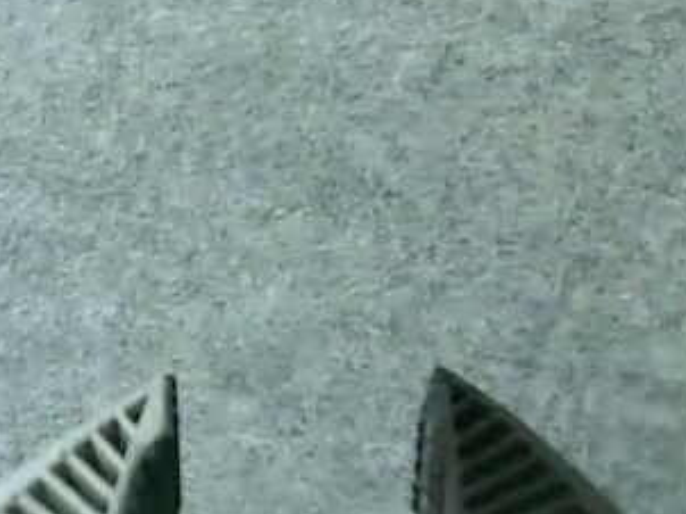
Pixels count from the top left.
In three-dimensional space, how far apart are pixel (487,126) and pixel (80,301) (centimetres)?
11.8
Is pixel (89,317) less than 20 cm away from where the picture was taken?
no
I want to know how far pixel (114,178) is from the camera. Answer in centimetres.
28.9
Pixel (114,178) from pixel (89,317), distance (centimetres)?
4.3
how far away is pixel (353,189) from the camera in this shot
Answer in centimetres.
27.2
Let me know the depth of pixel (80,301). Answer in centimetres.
27.3
